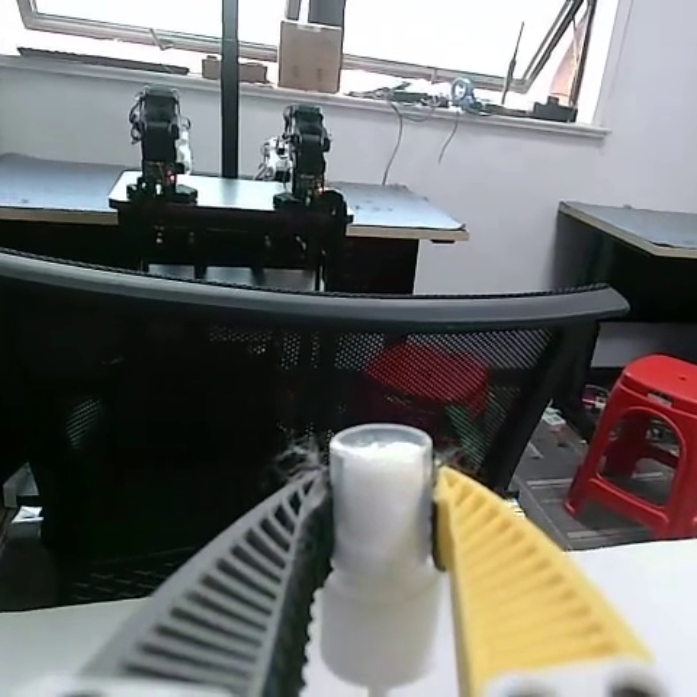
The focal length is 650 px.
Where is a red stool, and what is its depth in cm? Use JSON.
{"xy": [696, 421], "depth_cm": 127.1}
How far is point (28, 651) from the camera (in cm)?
34.4
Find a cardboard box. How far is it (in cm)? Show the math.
Pixel: (311, 47)
Endpoints: (280, 54), (340, 59)
Span in the image = √((340 − 280)² + (59 − 54)²) = 60 px
Real span ≈ 14.9 cm
Distance from the camera = focal length × real span / span in the image = 650 × 14.9 / 60 = 161.4 cm
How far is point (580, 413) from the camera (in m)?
1.76
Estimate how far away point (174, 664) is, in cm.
7.7
